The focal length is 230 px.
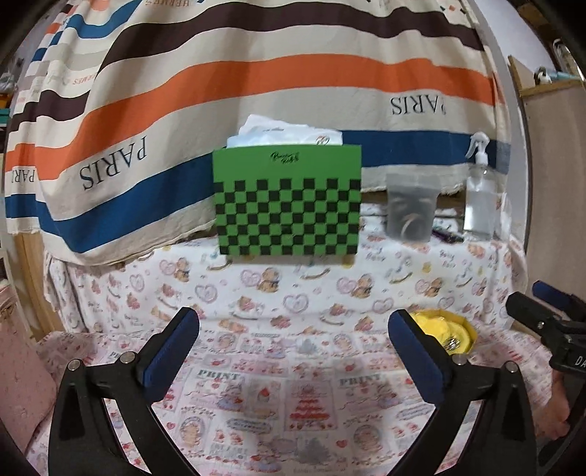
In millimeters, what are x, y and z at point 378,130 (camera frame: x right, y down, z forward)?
(150, -198, 335)

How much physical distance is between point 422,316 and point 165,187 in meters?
0.425

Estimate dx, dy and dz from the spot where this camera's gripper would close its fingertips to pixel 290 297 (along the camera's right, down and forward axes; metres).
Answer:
(-0.001, 0.039, 0.180)

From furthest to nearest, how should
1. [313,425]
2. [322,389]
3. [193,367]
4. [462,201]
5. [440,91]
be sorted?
[462,201], [440,91], [193,367], [322,389], [313,425]

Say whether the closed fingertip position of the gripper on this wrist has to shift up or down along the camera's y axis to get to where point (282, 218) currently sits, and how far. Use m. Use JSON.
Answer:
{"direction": "up", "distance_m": 0.065}

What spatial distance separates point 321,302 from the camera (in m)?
0.312

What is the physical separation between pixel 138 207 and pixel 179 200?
0.064 m

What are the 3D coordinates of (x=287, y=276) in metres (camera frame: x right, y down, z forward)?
(-0.006, 0.044, 0.304)

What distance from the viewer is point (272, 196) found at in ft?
0.829

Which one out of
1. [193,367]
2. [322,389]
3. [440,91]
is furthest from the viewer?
[440,91]

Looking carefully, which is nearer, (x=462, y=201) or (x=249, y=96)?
(x=249, y=96)

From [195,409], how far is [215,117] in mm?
380

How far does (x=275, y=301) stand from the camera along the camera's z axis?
0.312 meters

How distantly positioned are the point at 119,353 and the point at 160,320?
0.104m

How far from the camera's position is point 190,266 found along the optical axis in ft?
0.996

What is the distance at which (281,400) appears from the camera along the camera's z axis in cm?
20.8

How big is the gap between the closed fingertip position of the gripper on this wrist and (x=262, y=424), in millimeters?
157

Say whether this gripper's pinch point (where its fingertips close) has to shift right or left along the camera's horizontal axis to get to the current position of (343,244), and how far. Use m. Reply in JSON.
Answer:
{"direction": "right", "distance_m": 0.063}

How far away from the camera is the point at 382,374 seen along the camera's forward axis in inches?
9.30

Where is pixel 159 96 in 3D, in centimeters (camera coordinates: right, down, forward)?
(-18.8, -21.1, 22.8)

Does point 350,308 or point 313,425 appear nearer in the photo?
point 313,425

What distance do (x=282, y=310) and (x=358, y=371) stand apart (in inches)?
5.41

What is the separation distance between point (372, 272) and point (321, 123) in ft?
0.816

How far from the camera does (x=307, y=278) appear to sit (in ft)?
0.999

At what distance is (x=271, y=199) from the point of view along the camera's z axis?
254 mm

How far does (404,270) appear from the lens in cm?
30.5

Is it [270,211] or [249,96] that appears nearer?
[270,211]
